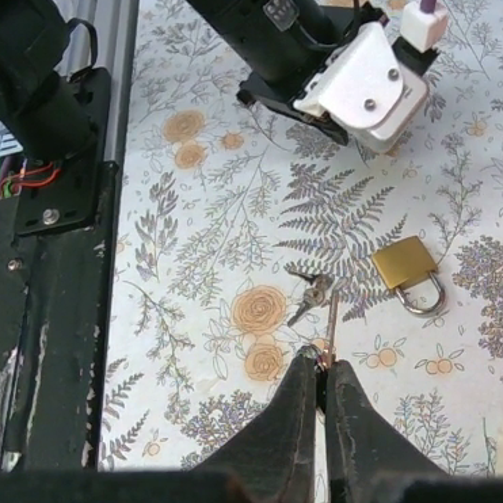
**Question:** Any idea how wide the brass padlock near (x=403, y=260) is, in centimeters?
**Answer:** 3.5 cm

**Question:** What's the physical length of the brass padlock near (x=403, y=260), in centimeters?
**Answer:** 5.6 cm

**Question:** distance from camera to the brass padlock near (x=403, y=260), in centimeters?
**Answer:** 40.2 cm

